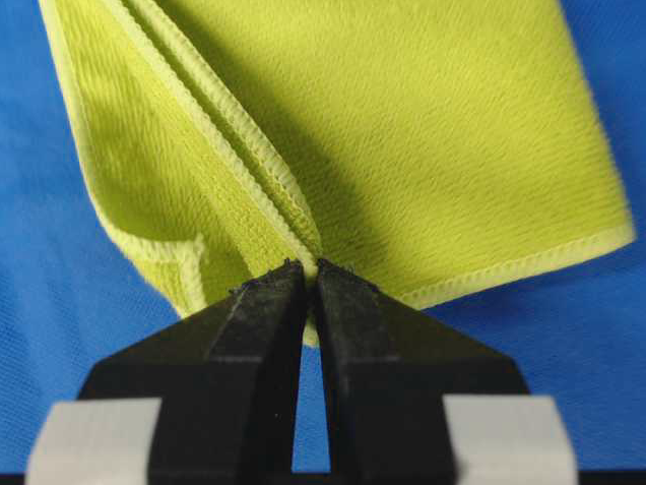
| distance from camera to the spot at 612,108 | 18.9 centimeters. |
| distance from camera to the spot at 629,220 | 16.9 centimeters. |
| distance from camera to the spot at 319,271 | 14.1 centimeters. |
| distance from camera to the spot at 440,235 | 17.2 centimeters. |
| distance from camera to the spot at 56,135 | 20.1 centimeters. |
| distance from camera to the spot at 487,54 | 17.8 centimeters. |
